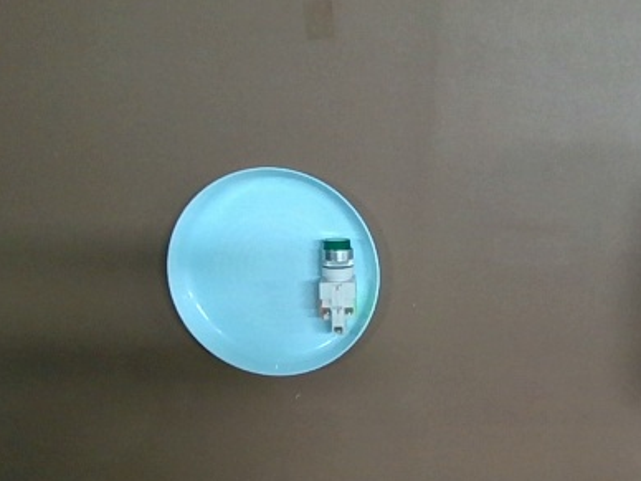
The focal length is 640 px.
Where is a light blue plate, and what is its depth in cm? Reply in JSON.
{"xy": [245, 242], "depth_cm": 56.5}
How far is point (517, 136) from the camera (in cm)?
54.5
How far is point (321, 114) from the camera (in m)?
0.540
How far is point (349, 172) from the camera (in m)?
0.553
